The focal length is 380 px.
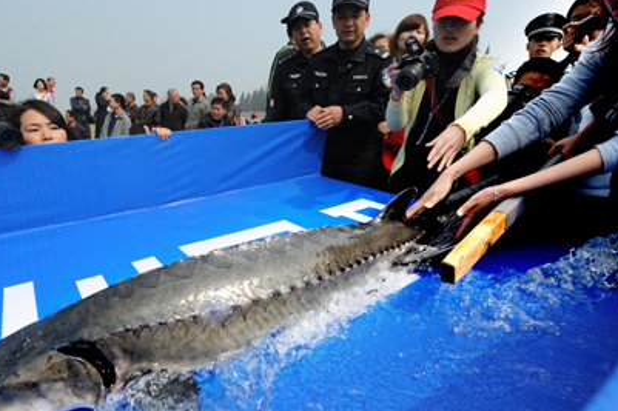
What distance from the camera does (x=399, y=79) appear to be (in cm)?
227

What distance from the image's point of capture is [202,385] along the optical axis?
119cm

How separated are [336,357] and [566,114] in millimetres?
1730

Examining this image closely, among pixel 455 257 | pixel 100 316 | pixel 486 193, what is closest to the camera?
pixel 100 316

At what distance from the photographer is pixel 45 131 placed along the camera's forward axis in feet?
8.75

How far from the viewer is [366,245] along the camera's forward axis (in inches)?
73.1

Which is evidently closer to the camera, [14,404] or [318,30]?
[14,404]

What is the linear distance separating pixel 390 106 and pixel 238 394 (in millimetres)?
2234

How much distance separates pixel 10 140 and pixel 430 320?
2.67 m

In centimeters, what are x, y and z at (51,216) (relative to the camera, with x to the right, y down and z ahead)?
(-184, 8, 254)

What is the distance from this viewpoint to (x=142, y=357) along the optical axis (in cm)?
119

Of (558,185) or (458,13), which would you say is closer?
(558,185)

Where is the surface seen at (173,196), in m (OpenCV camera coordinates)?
(-1.14, -0.08, 3.10)

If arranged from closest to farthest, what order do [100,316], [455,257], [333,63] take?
[100,316] < [455,257] < [333,63]

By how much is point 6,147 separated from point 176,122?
17.9 ft

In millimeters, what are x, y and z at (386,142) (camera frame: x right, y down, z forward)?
(692, -575, 3614)

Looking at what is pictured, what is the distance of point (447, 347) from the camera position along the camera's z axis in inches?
51.4

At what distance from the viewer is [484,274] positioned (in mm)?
1836

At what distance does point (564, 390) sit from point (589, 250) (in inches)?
41.6

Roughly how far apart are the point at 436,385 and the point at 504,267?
0.98 m

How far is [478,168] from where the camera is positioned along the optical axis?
86.6 inches

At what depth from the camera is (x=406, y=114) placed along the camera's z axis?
2.79 metres
